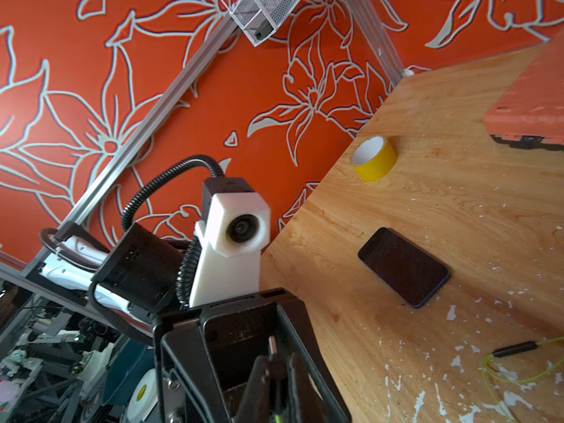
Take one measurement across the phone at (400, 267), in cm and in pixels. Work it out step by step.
True size ≈ 7.3 cm
Endpoints: (387, 283), (419, 247)
Size in pixels = √((419 − 387)² + (283 − 247)²) = 48 px
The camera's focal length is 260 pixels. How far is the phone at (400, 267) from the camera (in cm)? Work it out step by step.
Distance from the camera = focal length × true size ÷ size in pixels = 260 × 7.3 ÷ 48 = 39.5 cm
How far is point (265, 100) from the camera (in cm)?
69.1
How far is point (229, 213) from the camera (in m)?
0.15
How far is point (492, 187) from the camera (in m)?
0.38
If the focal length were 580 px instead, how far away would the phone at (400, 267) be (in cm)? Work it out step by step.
Distance from the camera = focal length × true size ÷ size in pixels = 580 × 7.3 ÷ 48 = 88.2 cm
